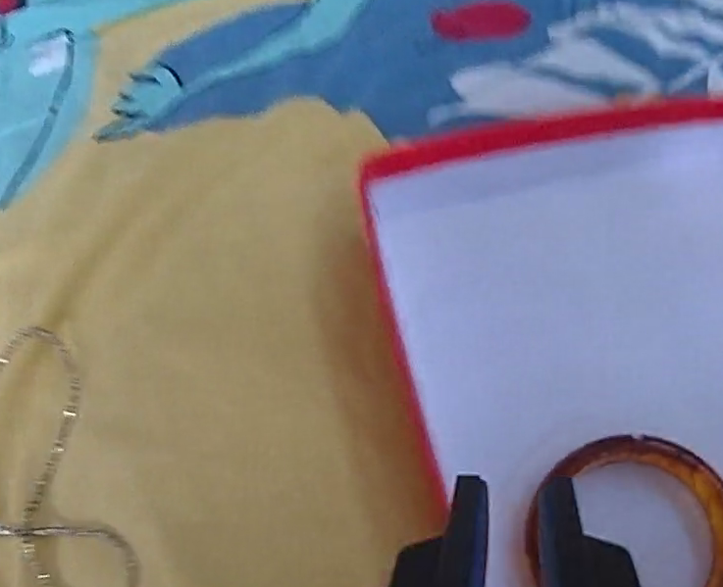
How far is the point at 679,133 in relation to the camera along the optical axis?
0.24m

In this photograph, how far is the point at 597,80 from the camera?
0.922 ft

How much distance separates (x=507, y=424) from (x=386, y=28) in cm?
26.5

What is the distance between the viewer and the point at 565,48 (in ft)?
0.96

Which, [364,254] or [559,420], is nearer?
[559,420]

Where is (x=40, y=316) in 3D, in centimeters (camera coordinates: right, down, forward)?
(-16.2, 0.8, 27.1)

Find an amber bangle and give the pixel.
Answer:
(706, 501)

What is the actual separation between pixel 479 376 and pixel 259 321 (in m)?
0.09

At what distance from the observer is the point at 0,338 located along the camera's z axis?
269 mm

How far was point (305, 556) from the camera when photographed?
0.19 meters

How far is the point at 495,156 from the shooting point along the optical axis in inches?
9.45

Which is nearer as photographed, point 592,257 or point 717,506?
point 717,506

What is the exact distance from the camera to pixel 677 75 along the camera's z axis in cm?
29.5

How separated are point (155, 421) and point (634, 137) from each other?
23.5 cm

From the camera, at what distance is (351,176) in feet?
0.91

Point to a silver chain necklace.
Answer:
(30, 460)

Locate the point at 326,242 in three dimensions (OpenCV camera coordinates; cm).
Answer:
(-1.6, -2.2, 25.9)

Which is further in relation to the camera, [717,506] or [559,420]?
[559,420]
